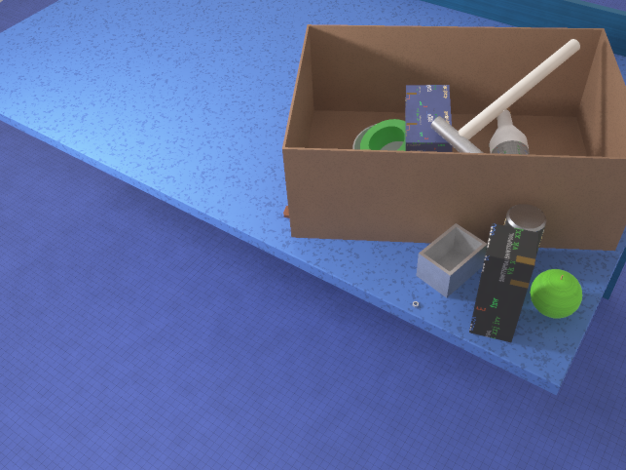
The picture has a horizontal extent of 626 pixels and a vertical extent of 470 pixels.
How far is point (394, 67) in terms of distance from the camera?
1.433 meters

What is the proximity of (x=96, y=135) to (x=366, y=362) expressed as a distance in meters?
1.062

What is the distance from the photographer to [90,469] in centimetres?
188.8

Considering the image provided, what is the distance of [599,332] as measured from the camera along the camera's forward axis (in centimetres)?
210.7

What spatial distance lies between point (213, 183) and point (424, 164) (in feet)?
1.590

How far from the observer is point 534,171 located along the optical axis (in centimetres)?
109.5

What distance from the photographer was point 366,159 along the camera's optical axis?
1114mm

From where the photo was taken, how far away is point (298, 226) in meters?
1.253

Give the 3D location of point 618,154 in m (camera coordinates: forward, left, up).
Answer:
(1.202, -0.557, 0.146)

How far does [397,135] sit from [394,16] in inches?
23.57

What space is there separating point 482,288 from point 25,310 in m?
1.771

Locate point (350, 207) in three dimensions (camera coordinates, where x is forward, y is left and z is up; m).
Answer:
(1.201, -0.069, 0.050)

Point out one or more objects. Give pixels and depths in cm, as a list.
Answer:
- hammer (501, 103): 122.5 cm
- bin (449, 256): 122.1 cm
- box (503, 282): 99.4 cm

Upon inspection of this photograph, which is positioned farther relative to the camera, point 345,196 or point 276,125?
point 276,125

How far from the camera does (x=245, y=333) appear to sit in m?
2.170

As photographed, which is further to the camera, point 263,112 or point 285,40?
point 285,40

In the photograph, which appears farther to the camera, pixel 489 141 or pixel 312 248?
pixel 489 141

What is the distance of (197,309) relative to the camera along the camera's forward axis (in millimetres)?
2246
